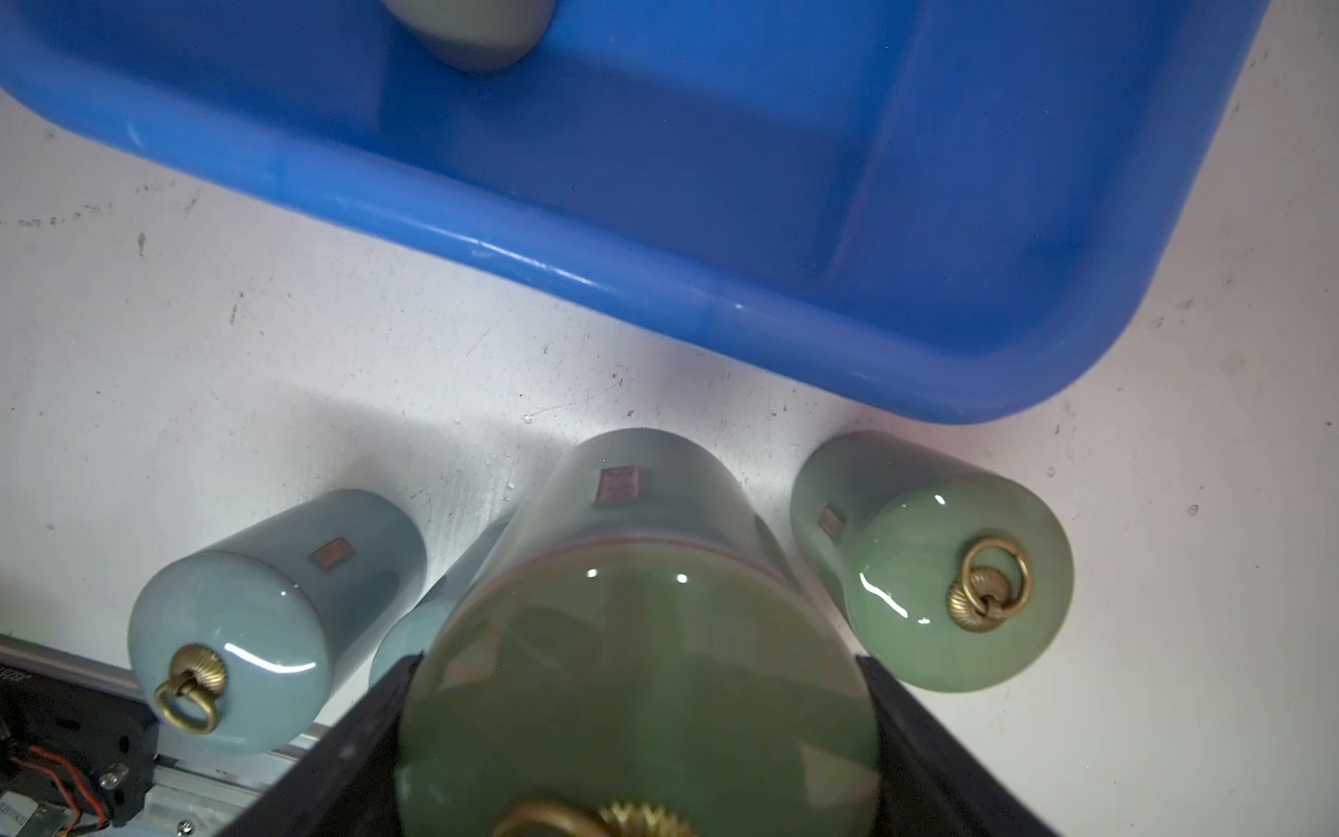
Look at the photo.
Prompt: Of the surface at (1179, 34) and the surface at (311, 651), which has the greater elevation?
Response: The surface at (1179, 34).

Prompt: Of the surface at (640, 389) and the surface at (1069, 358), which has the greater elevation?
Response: The surface at (1069, 358).

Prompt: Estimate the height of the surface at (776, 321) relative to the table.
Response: About 12.0 centimeters.

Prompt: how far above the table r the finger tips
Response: About 16.0 centimeters.

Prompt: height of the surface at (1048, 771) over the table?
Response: About 0.0 centimeters.

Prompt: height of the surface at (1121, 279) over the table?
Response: About 12.5 centimeters.

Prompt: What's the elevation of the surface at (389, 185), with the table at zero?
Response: About 12.3 centimeters.

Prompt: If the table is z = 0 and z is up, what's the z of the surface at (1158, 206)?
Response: About 12.5 centimeters.

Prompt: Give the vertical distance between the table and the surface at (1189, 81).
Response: About 12.4 centimeters.

